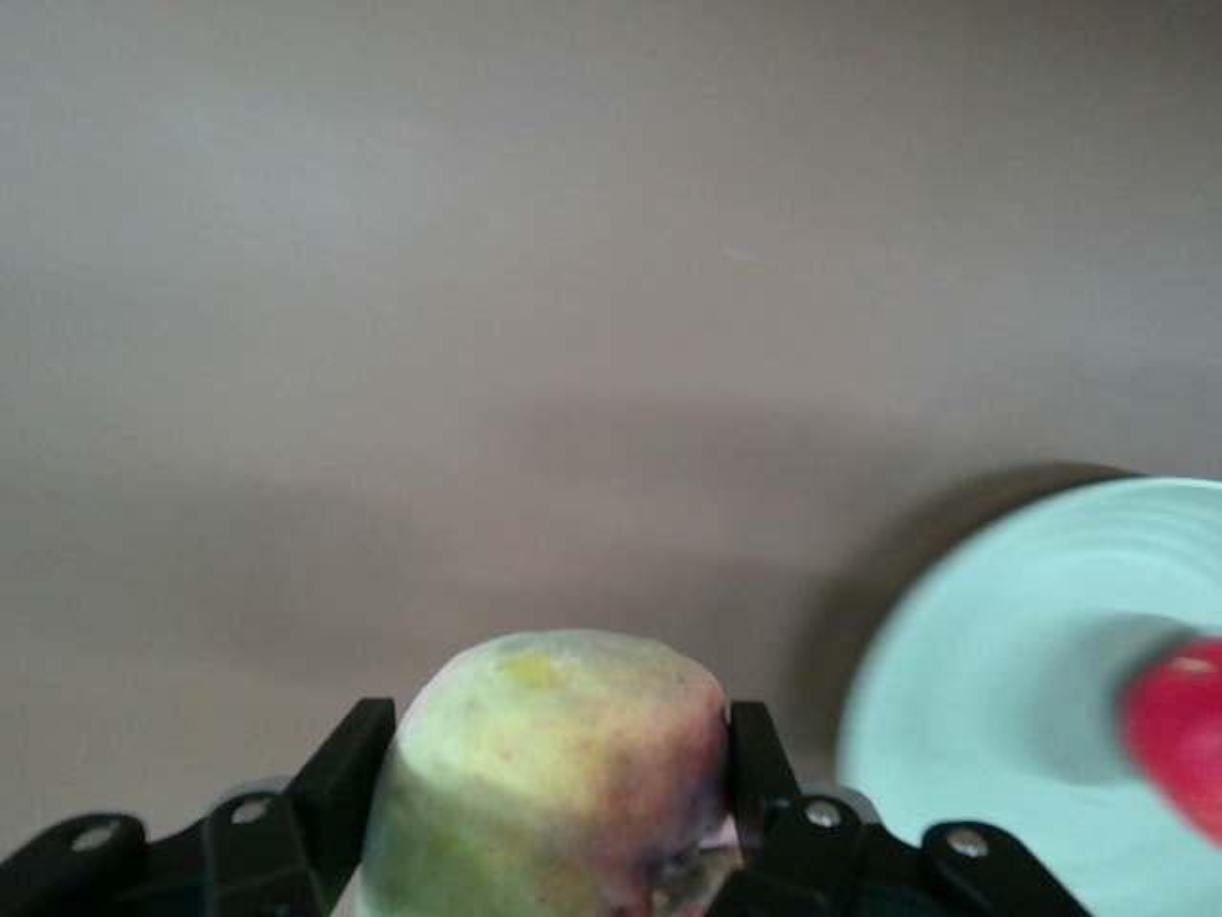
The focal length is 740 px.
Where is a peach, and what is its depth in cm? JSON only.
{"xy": [548, 774], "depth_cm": 12.1}
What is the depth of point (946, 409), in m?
0.294
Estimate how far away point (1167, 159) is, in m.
0.279
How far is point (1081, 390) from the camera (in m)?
0.294
